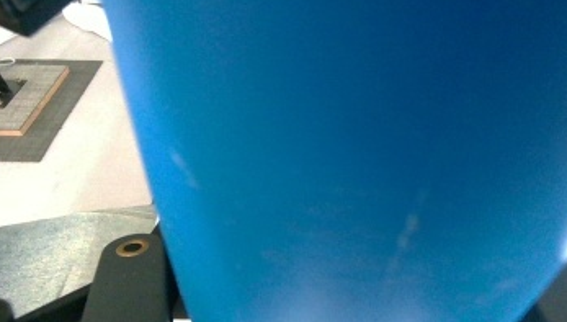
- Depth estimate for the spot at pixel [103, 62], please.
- Roughly 157.0 cm.
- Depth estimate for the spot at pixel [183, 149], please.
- Roughly 4.7 cm.
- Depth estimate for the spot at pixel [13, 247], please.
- Roughly 31.3 cm.
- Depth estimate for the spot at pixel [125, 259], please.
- Roughly 7.7 cm.
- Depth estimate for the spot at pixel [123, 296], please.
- Roughly 6.8 cm.
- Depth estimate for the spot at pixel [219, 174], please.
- Roughly 4.8 cm.
